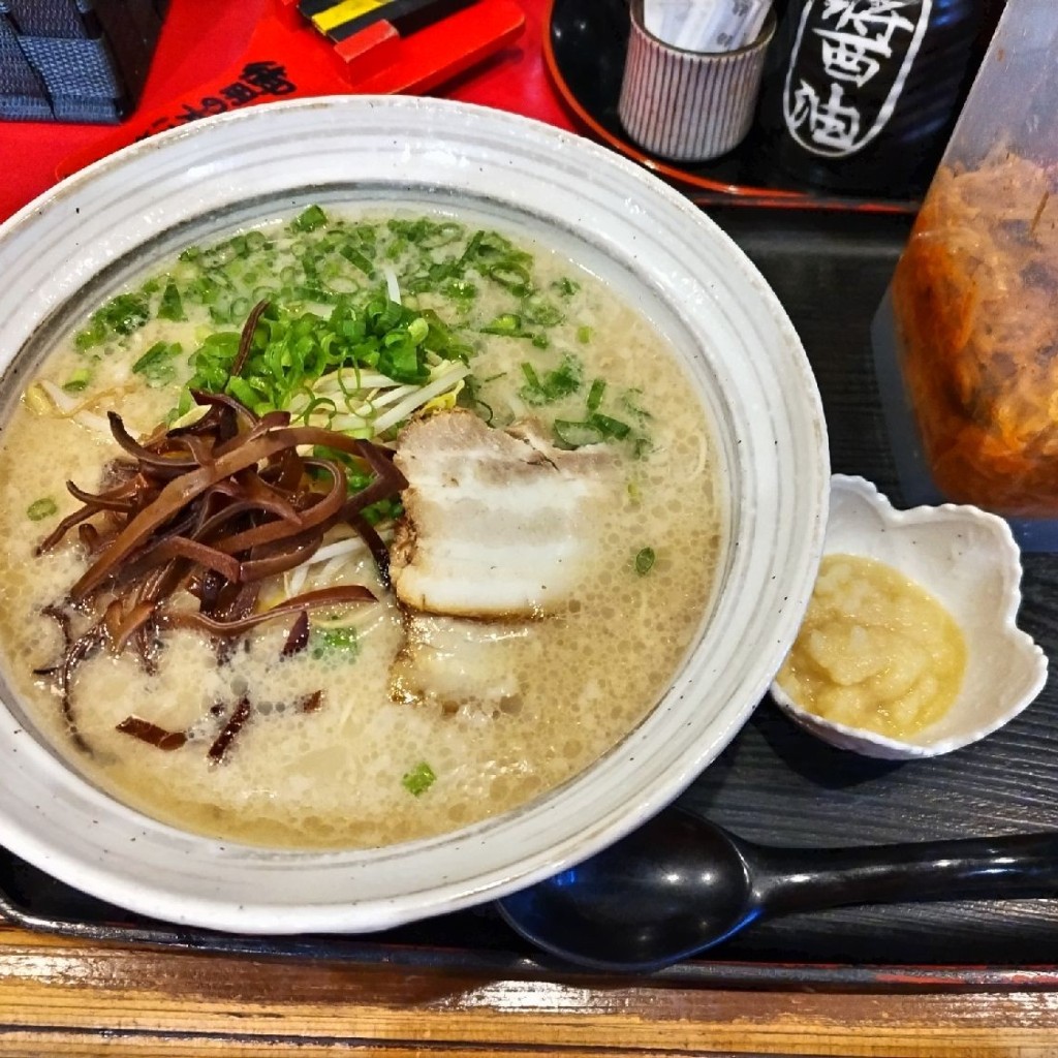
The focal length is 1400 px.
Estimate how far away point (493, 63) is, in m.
0.56
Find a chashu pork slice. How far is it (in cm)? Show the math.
Position in the image: (494, 518)
Endpoints: (395, 538), (613, 492)
Size in the image = √((613 − 395)² + (538 − 492)²) = 223 px
Physical size ≈ 6.0 cm
Depth = focal length × physical size ÷ size in the image = 1400 × 6.0 ÷ 223 = 37.7 cm
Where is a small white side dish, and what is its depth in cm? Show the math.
Position in the image: (966, 592)
Endpoints: (913, 508), (972, 741)
Size in the image = √((972 − 913)² + (741 − 508)²) = 240 px
Physical size ≈ 6.8 cm
Depth = focal length × physical size ÷ size in the image = 1400 × 6.8 ÷ 240 = 39.7 cm
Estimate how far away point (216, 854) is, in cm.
32.8
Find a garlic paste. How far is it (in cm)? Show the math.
Position in the image: (875, 650)
Endpoints: (813, 590), (942, 715)
Size in the image = √((942 − 813)² + (715 − 590)²) = 180 px
Physical size ≈ 5.0 cm
Depth = focal length × physical size ÷ size in the image = 1400 × 5.0 ÷ 180 = 38.9 cm
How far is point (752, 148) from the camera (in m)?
0.53
